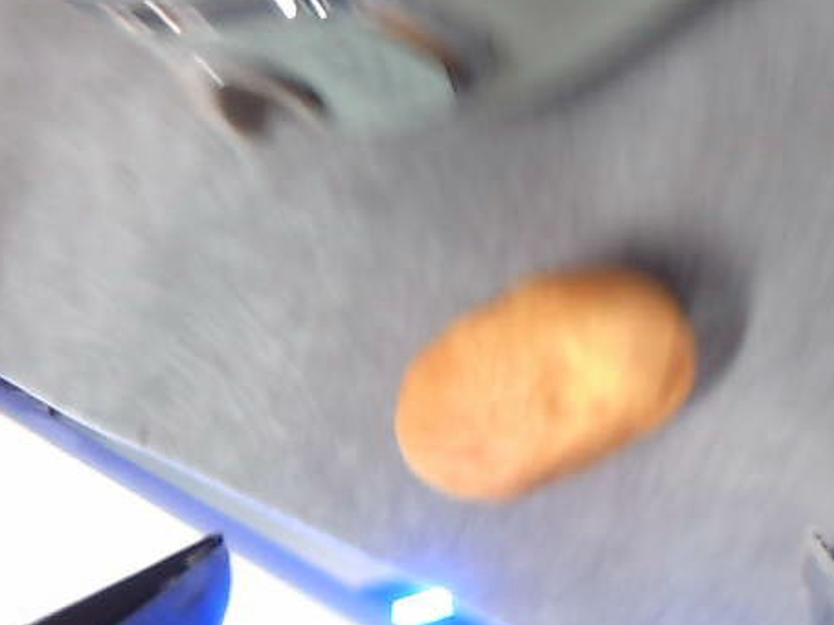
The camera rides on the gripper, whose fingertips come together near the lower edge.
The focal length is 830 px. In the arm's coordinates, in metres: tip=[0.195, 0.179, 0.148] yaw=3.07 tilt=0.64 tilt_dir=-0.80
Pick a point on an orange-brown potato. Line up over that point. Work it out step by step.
Orange-brown potato: at (577, 363)
Spot straight below the gripper: (763, 514)
Offset right in the image ≈ -0.039 m
Offset up in the image ≈ 0.043 m
Image right, in the arm's axes = (cos(yaw), sin(yaw)) = (cos(3.07), sin(3.07)) = (-0.997, 0.072)
Image up, in the arm's axes = (-sin(yaw), cos(yaw)) = (-0.072, -0.997)
Move = offset right × image right + offset up × image up = -0.039 × (-0.997, 0.072) + 0.043 × (-0.072, -0.997) = (0.036, -0.046) m
Goal = tip + move = (0.195, 0.179) + (0.036, -0.046) = (0.231, 0.133) m
Length of the move = √(0.036² + (-0.046)²) = 0.058 m
Lined up to begin with (within 0.02 m)? 0.058 ≥ 0.02, so no
